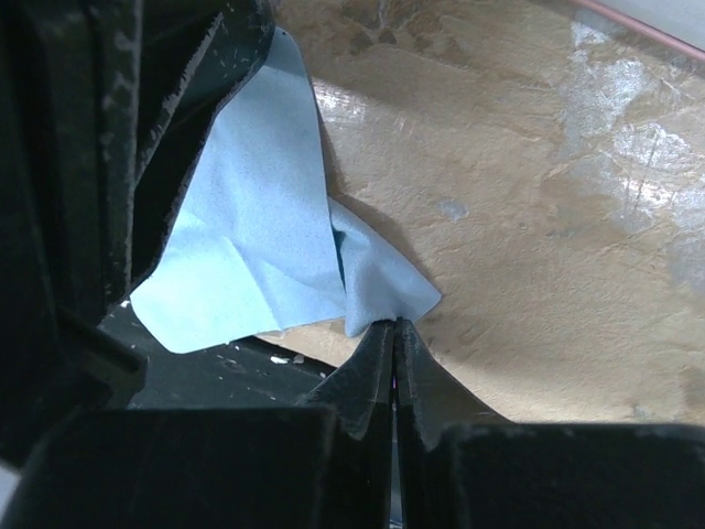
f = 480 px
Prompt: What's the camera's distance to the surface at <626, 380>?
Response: 138 mm

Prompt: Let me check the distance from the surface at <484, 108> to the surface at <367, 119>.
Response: 30 mm

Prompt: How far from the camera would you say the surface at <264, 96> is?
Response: 130 mm

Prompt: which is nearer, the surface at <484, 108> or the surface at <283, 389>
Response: the surface at <484, 108>

